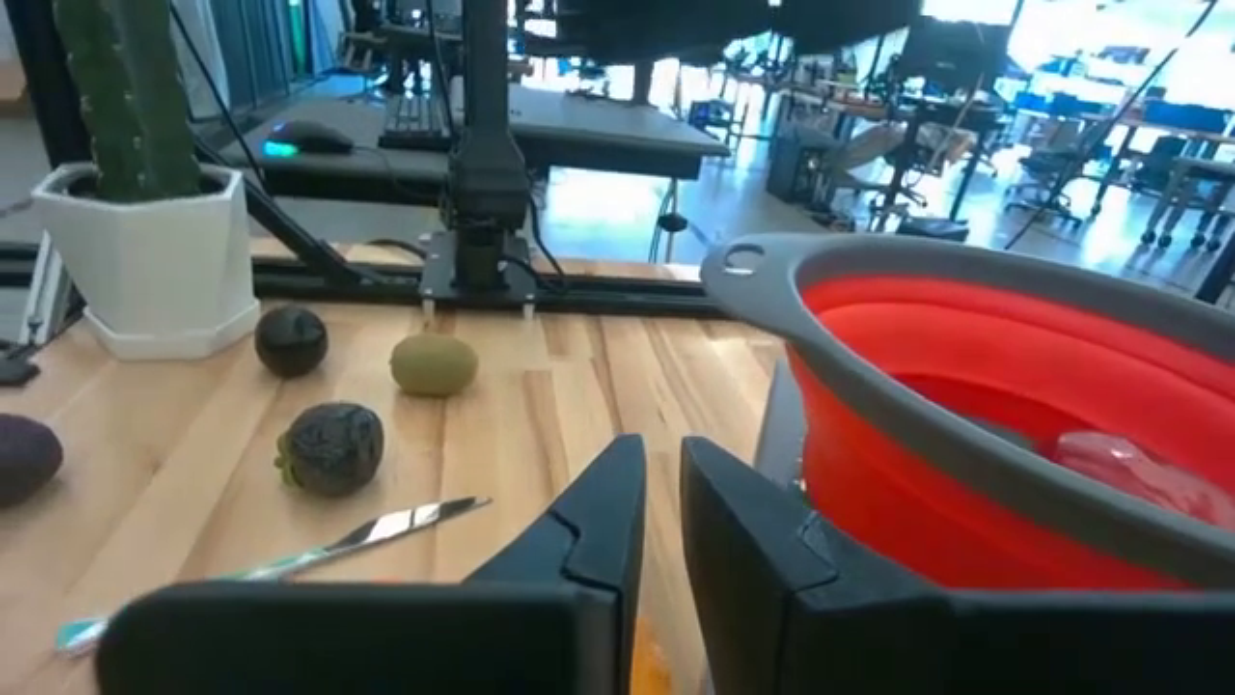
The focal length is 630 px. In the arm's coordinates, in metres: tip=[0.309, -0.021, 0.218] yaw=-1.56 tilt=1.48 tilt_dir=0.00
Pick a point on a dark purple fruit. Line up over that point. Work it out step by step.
Dark purple fruit: at (31, 452)
Where the gripper would land: below the picture
Gap right in the picture ≈ -0.330 m
Gap up in the picture ≈ 0.213 m
Picture right, in the arm's axes = (cos(yaw), sin(yaw)) = (cos(-1.56), sin(-1.56)) = (0.011, -1.000)
Picture up, in the arm's axes = (-sin(yaw), cos(yaw)) = (1.000, 0.011)
Move = gap right × picture right + gap up × picture up = -0.330 × (0.011, -1.000) + 0.213 × (1.000, 0.011) = (0.209, 0.332) m
Target = tip + move = (0.309, -0.021) + (0.209, 0.332) = (0.518, 0.311) m
Distance to move = √(0.209² + 0.332²) = 0.392 m
Lined up to begin with (within 0.02 m)? 0.392 ≥ 0.02, so no
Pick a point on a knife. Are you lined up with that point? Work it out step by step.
Knife: at (367, 533)
Where the gripper would land: below the picture
Gap right in the picture ≈ -0.136 m
Gap up in the picture ≈ 0.211 m
Picture right, in the arm's axes = (cos(yaw), sin(yaw)) = (cos(-1.56), sin(-1.56)) = (0.011, -1.000)
Picture up, in the arm's axes = (-sin(yaw), cos(yaw)) = (1.000, 0.011)
Move = gap right × picture right + gap up × picture up = -0.136 × (0.011, -1.000) + 0.211 × (1.000, 0.011) = (0.210, 0.138) m
Target = tip + move = (0.309, -0.021) + (0.210, 0.138) = (0.519, 0.117) m
Distance to move = √(0.210² + 0.138²) = 0.251 m
Lined up (within 0.02 m)? 0.251 ≥ 0.02, so no
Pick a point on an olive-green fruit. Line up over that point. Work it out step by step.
Olive-green fruit: at (435, 363)
Where the gripper would land: below the picture
Gap right in the picture ≈ -0.134 m
Gap up in the picture ≈ 0.373 m
Picture right, in the arm's axes = (cos(yaw), sin(yaw)) = (cos(-1.56), sin(-1.56)) = (0.011, -1.000)
Picture up, in the arm's axes = (-sin(yaw), cos(yaw)) = (1.000, 0.011)
Move = gap right × picture right + gap up × picture up = -0.134 × (0.011, -1.000) + 0.373 × (1.000, 0.011) = (0.372, 0.138) m
Target = tip + move = (0.309, -0.021) + (0.372, 0.138) = (0.681, 0.117) m
Distance to move = √(0.372² + 0.138²) = 0.397 m
Lined up to begin with (within 0.02 m)? 0.397 ≥ 0.02, so no
